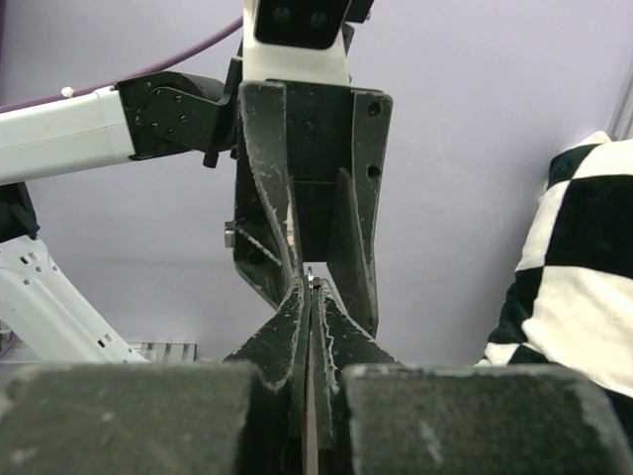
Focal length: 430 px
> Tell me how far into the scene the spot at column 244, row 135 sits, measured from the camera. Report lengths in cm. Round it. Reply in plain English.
Judging by eye, the spot at column 244, row 135 is 20 centimeters from the camera.
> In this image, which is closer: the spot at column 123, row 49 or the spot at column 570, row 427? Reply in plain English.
For the spot at column 123, row 49 versus the spot at column 570, row 427, closer to the camera is the spot at column 570, row 427.
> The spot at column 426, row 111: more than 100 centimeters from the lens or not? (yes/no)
no
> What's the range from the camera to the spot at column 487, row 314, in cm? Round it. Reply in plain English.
In this image, the depth of the spot at column 487, row 314 is roughly 87 centimeters.
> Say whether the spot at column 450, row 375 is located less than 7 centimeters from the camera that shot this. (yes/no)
yes
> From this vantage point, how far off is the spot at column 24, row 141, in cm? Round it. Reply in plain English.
Seen from the camera, the spot at column 24, row 141 lies at a depth of 33 centimeters.
